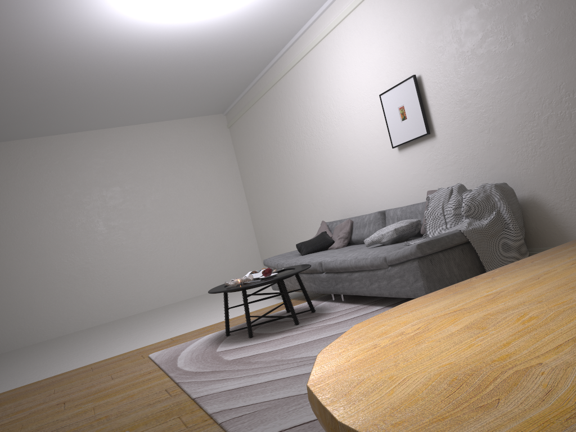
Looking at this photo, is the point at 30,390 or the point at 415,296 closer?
the point at 415,296

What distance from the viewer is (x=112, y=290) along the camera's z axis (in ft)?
27.4

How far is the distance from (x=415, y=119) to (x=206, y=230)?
17.6ft

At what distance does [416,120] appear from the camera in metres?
4.76

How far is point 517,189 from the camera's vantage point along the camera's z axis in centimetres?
399

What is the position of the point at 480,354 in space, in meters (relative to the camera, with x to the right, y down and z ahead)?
(0.09, 0.08, 0.27)

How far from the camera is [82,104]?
710 centimetres

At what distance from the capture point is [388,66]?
5049mm

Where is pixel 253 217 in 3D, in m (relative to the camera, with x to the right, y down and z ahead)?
(-1.02, 0.03, 9.39)

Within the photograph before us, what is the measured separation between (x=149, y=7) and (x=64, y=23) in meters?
0.81

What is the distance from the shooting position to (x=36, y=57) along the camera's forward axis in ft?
17.3

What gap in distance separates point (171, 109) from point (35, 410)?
587 cm

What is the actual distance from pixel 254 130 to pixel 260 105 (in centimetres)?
56

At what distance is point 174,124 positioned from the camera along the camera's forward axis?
9107 millimetres

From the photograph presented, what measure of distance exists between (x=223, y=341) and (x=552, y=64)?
3.32 metres

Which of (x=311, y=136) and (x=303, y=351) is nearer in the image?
(x=303, y=351)

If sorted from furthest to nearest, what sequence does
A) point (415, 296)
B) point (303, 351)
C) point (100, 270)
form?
point (100, 270) → point (415, 296) → point (303, 351)

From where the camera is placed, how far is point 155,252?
8706mm

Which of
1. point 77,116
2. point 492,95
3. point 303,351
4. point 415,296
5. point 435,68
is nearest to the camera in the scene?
point 303,351

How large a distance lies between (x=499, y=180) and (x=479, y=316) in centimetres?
407

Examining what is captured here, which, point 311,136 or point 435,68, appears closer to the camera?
point 435,68

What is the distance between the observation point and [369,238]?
447 centimetres

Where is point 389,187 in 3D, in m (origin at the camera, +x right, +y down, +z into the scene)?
(0.90, -0.32, 5.47)
